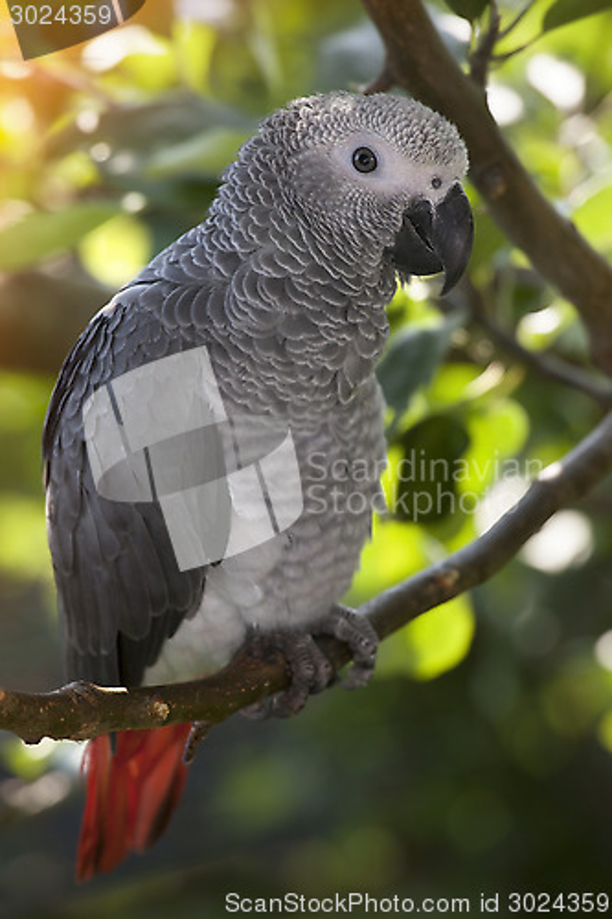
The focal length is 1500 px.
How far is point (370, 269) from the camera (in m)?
0.531
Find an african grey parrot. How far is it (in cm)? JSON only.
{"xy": [238, 423], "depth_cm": 54.0}
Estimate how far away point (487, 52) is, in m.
0.520
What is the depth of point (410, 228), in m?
0.516
